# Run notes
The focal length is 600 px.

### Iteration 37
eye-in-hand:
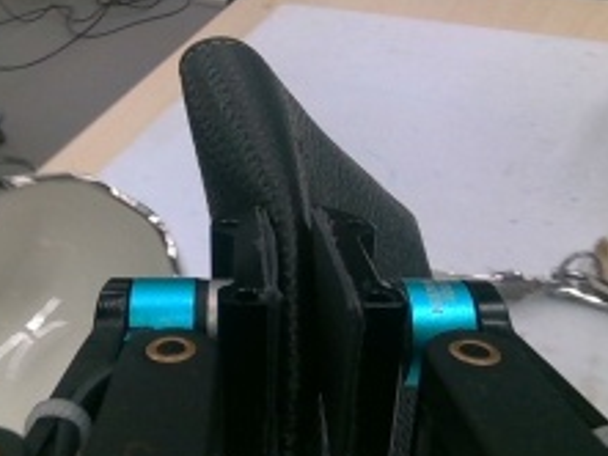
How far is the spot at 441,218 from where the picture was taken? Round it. 15 inches
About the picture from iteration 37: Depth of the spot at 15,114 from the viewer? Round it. 66 inches
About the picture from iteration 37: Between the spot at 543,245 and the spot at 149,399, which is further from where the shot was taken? The spot at 543,245

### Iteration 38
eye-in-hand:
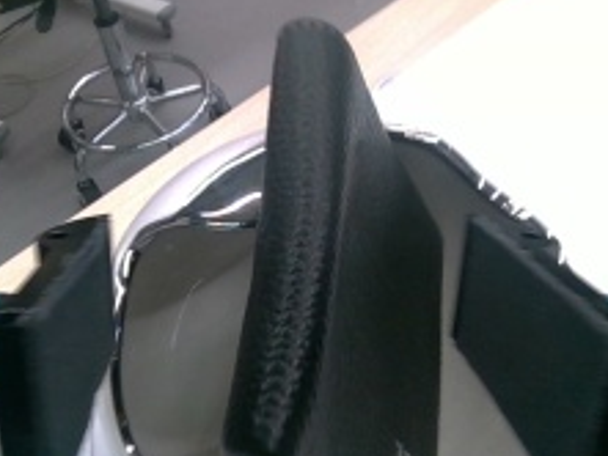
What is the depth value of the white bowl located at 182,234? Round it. 6 inches
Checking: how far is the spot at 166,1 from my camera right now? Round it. 62 inches

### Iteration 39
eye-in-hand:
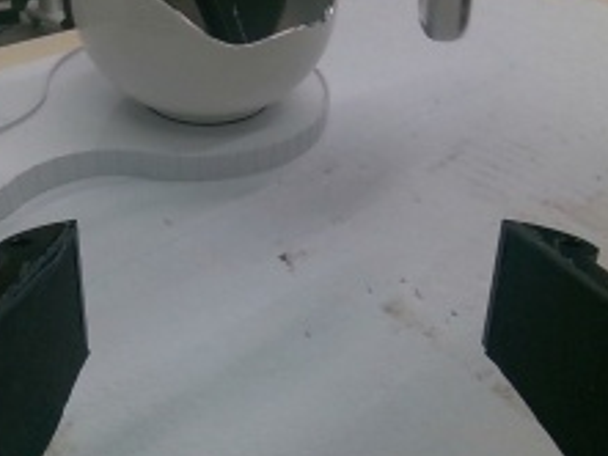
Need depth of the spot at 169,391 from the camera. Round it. 8 inches
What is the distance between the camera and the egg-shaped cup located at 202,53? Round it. 11 inches

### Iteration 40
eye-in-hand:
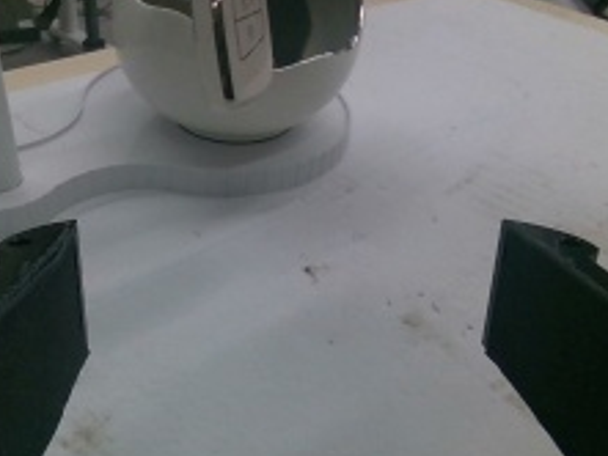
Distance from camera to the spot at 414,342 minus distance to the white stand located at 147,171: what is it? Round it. -2 inches
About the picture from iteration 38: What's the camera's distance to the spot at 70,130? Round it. 49 inches
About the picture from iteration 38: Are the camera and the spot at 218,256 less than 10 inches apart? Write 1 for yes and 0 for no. 1
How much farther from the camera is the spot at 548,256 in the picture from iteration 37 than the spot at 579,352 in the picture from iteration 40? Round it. 10 inches
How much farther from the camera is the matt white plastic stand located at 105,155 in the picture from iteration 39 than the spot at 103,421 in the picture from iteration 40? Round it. 4 inches
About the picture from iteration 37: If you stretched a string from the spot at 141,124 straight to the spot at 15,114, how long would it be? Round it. 55 inches
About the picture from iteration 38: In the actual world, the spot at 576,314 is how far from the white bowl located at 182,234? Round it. 4 inches
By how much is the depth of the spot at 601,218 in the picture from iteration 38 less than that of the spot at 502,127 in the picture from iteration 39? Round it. 4 inches
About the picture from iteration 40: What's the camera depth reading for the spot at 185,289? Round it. 10 inches
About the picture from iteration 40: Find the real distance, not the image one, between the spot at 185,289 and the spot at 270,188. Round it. 4 inches
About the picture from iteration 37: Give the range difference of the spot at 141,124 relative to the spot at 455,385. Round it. 17 inches
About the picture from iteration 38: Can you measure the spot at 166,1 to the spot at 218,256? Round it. 62 inches
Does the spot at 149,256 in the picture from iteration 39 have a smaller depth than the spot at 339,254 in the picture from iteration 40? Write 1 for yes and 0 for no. 1
